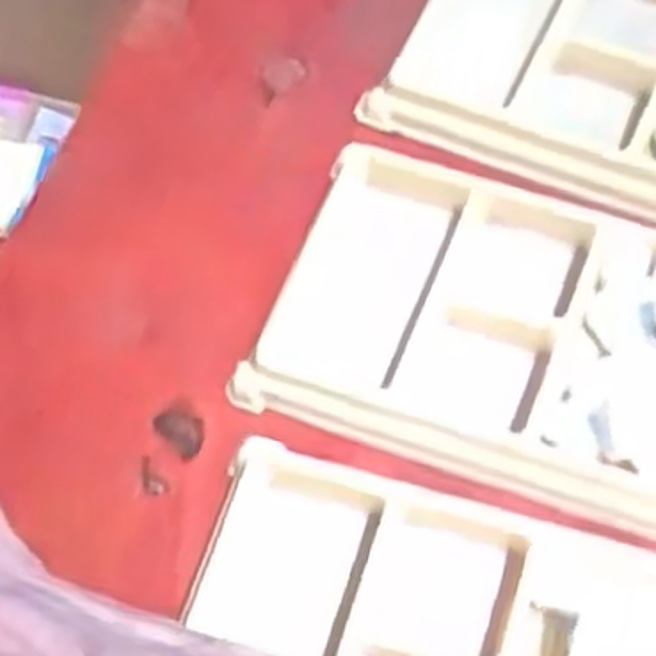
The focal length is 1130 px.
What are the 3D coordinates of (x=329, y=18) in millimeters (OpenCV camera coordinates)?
(1, -90, 342)

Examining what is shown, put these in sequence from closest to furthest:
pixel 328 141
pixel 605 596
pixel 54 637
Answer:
pixel 54 637 → pixel 605 596 → pixel 328 141

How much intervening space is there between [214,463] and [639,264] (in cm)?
11.6

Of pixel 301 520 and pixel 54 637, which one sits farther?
pixel 301 520

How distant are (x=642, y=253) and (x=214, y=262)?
0.113 metres

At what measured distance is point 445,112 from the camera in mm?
313

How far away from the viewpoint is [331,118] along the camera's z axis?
12.79 inches

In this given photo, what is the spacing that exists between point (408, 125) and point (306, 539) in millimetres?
119

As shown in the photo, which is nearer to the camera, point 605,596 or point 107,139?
point 605,596

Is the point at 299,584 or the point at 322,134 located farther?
the point at 322,134

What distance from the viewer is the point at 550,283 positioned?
0.306 metres

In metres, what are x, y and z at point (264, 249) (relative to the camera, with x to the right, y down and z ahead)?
(-0.017, -0.021, 0.308)

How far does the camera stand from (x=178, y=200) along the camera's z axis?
32.2 centimetres

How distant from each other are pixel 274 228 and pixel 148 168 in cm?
4.4

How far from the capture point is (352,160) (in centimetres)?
31.0

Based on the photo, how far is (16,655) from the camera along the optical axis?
7.88 inches

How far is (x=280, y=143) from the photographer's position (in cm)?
32.4

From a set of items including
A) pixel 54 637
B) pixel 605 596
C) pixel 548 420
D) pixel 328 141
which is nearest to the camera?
pixel 54 637

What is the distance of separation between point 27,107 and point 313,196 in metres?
0.495

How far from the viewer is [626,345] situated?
0.274 metres

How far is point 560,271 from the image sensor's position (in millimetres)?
304

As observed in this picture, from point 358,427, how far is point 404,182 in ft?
0.231

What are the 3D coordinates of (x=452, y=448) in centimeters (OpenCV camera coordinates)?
(3.0, 2.9, 26.7)
